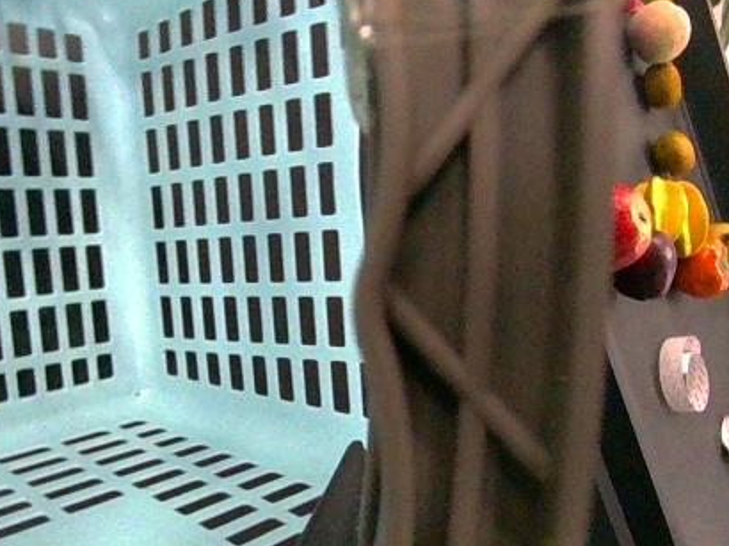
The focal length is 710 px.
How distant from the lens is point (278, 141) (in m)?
0.303

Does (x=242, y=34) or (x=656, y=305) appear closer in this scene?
(x=242, y=34)

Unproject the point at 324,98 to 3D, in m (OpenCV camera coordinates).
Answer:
(-0.017, -0.070, 0.291)

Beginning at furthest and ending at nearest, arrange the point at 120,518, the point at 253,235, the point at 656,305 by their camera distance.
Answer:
the point at 656,305 > the point at 253,235 > the point at 120,518

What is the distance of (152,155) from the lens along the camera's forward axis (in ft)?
1.110

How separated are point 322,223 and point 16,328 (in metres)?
0.150

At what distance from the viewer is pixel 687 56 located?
1177mm

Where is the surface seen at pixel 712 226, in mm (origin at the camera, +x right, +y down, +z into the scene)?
(514, -67, 1093)

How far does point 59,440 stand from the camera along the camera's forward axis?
31.1 centimetres

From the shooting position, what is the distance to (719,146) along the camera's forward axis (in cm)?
121.0

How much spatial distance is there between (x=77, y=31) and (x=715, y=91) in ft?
3.627

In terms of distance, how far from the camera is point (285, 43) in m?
0.293

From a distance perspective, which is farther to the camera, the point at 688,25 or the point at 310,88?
the point at 688,25

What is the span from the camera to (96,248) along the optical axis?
13.62 inches

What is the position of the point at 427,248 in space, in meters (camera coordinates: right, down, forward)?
(0.006, -0.002, 0.068)

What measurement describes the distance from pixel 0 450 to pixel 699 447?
3.259 feet

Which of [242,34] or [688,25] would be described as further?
[688,25]

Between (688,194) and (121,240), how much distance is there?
2.810ft

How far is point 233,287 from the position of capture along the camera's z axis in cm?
32.8

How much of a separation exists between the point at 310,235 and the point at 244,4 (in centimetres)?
9.8

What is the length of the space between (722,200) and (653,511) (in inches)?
27.99

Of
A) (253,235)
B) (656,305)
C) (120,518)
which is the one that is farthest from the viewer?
(656,305)

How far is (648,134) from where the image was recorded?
1.072m
